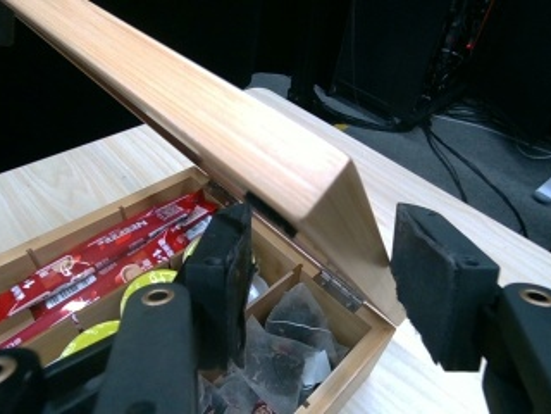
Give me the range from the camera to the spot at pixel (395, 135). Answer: approx. 177.9 centimeters
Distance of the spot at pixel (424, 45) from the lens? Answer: approx. 149.9 centimeters
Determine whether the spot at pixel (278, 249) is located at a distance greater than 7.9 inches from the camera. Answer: yep
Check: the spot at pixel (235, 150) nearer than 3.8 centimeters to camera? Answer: nope
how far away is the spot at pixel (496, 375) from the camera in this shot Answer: approx. 6.3 centimeters
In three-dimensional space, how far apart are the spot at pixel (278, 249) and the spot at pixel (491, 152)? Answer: approx. 181.8 centimeters
